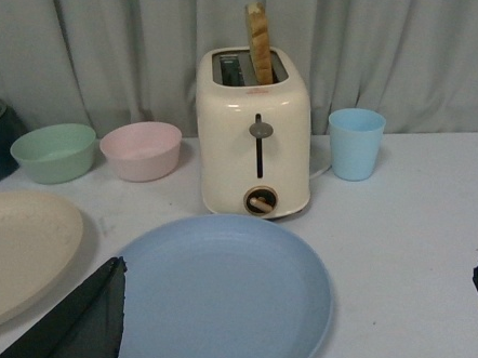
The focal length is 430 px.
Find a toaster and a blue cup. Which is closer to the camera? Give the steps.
Toaster: at (253, 126), depth: about 44.4 cm
Blue cup: at (347, 166), depth: about 59.5 cm
Comparison: 44.4 < 59.5
Closer to the camera: toaster
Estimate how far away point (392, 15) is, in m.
0.595
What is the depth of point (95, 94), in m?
0.680
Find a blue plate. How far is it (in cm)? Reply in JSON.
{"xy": [229, 304], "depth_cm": 41.4}
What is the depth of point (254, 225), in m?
0.487
